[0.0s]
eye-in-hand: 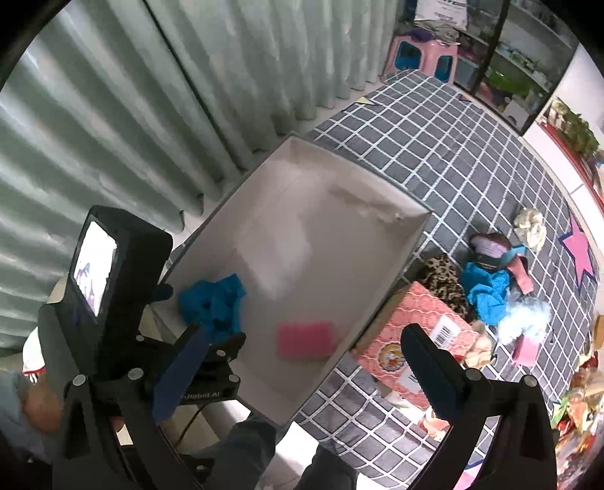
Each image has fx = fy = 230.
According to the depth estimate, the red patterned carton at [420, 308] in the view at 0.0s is 15.4 centimetres from the camera.
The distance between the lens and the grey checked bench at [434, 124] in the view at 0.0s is 36.6 centimetres.
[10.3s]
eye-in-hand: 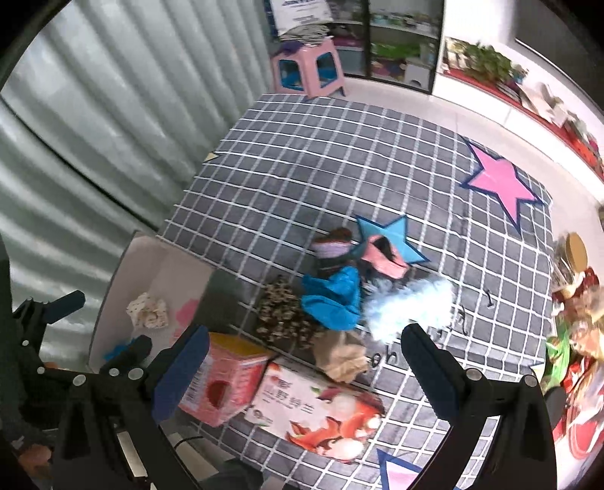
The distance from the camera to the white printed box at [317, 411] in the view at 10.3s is 22.3 centimetres.
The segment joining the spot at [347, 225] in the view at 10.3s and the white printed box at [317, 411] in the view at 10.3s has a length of 27.3 centimetres.
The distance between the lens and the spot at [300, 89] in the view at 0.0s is 86.1 centimetres.
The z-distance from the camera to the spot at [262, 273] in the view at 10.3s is 35.8 centimetres.
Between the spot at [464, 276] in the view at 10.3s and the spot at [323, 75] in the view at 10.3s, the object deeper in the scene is the spot at [323, 75] in the view at 10.3s.
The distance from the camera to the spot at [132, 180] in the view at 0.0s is 62.3 centimetres.
